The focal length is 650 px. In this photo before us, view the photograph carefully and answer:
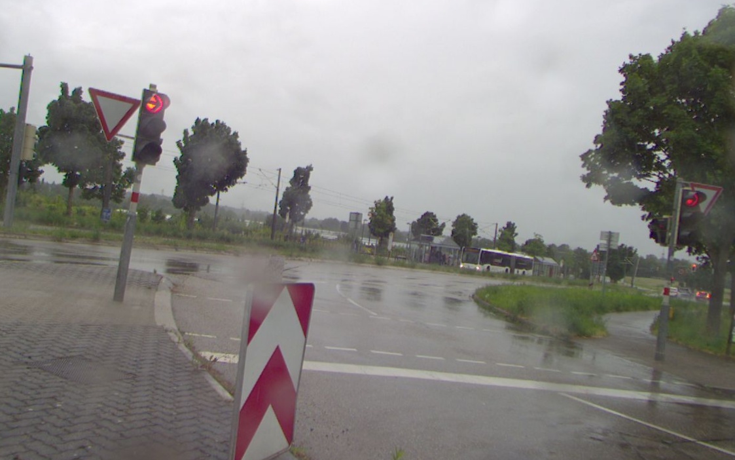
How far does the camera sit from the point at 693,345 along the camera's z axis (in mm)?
18468

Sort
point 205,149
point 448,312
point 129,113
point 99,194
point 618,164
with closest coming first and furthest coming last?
1. point 129,113
2. point 448,312
3. point 618,164
4. point 205,149
5. point 99,194

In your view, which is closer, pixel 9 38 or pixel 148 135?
pixel 9 38

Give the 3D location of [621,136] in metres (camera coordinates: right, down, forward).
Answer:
(7.34, -2.62, 19.54)

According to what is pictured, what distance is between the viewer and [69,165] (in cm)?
4099

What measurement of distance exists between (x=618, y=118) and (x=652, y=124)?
5.48ft

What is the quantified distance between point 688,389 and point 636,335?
30.0 feet

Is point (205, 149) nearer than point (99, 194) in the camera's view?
Yes

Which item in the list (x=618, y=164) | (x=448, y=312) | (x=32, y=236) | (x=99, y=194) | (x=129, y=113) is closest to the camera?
(x=129, y=113)

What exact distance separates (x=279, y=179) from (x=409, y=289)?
1568 inches

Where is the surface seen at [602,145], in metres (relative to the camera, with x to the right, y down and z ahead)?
(7.81, -2.73, 22.43)

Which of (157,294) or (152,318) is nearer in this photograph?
(152,318)

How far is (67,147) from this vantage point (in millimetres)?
40788

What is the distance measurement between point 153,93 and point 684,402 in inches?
353

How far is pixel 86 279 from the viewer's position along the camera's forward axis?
1180cm

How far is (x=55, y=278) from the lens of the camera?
452 inches

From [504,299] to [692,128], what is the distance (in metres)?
7.62

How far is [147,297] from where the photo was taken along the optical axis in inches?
444

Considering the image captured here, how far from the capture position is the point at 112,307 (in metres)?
9.41

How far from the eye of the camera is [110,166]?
49859 mm

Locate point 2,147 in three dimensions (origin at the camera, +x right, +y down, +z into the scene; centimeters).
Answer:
(-3141, -681, 5293)

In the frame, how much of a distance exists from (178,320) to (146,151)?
259 centimetres

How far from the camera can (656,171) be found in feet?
66.6
